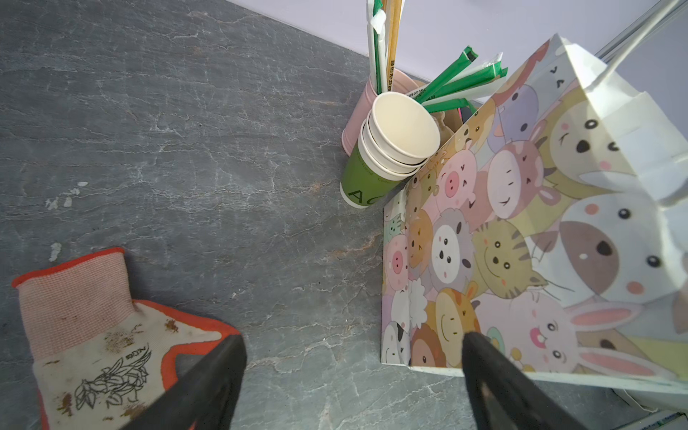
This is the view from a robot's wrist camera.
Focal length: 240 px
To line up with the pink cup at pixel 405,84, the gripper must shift right.
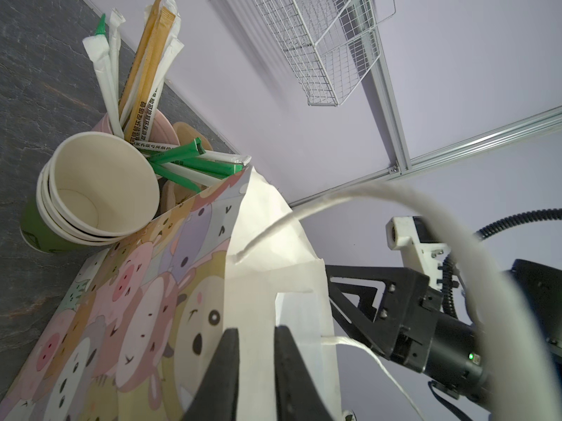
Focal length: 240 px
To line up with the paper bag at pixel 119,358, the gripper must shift left.
